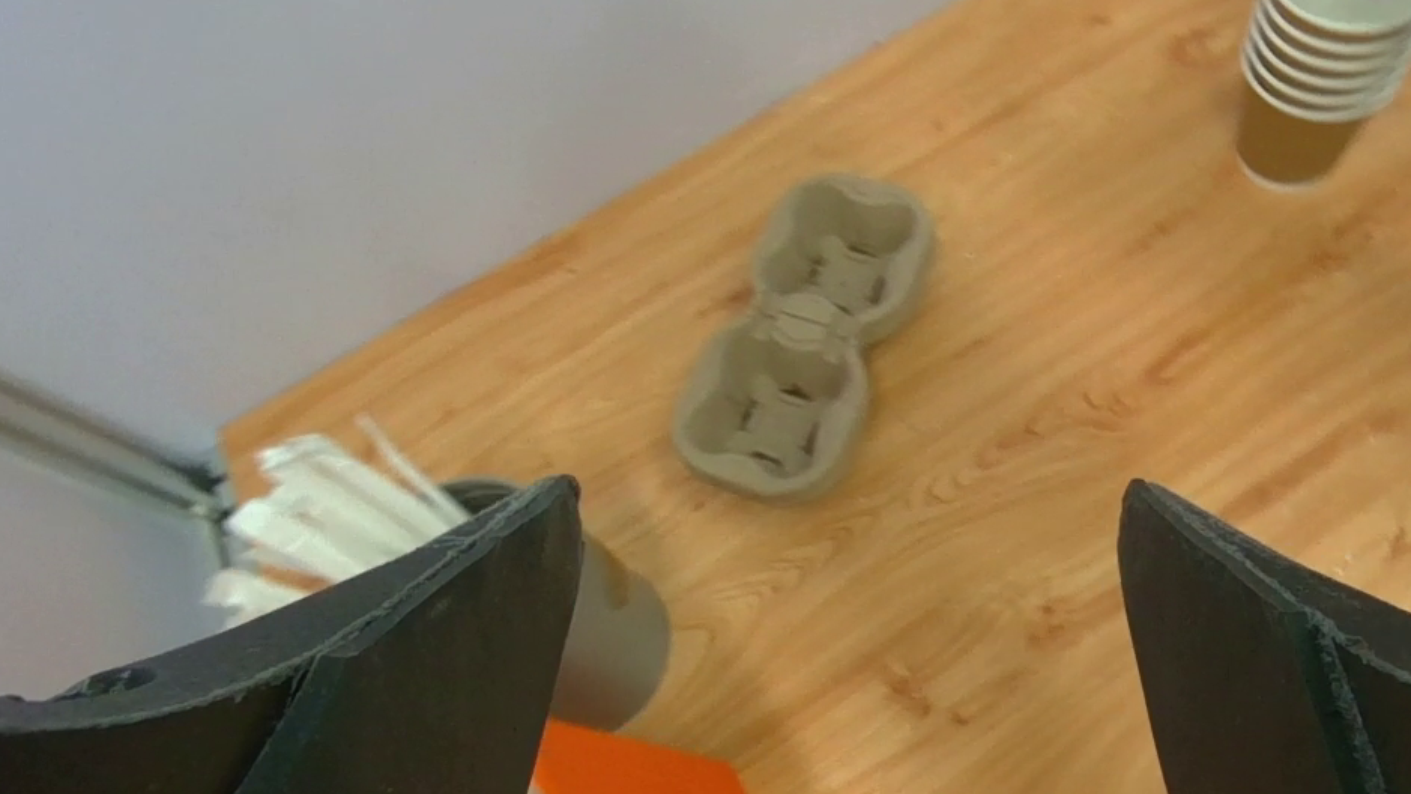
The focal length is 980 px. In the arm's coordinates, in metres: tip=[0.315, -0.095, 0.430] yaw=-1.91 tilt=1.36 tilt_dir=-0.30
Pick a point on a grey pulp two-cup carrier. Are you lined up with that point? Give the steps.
Grey pulp two-cup carrier: pixel (804, 339)
Spot straight below the gripper: (996, 787)
Gap right in the image ~ -0.096 m
Gap up in the image ~ 0.241 m
Image right, in the arm's axes = (cos(yaw), sin(yaw)) = (cos(-1.91), sin(-1.91)) = (-0.333, -0.943)
Image up, in the arm's axes = (-sin(yaw), cos(yaw)) = (0.943, -0.333)
Move = gap right * image right + gap up * image up = -0.096 * (-0.333, -0.943) + 0.241 * (0.943, -0.333) = (0.259, 0.010) m
Target = tip + move = (0.315, -0.095) + (0.259, 0.010) = (0.574, -0.085) m
Length of the move = sqrt(0.259**2 + 0.010**2) = 0.259 m
Lined up (within 0.02 m)? 0.259 >= 0.02, so no
